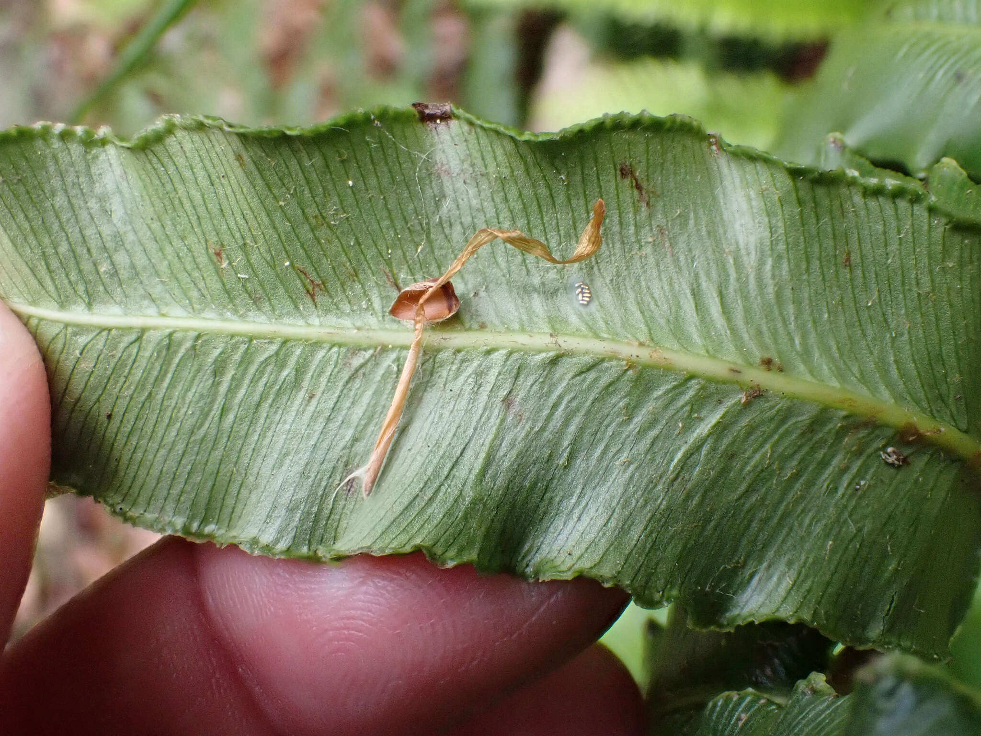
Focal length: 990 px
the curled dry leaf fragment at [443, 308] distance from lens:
6.8 cm
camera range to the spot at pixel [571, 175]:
6.8 cm
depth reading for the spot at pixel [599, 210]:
6.6 cm
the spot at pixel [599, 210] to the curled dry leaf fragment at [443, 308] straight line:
1.2 cm
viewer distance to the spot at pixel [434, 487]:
6.8 cm
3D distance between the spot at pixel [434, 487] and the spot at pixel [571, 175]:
2.3 cm
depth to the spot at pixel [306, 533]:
7.0 cm
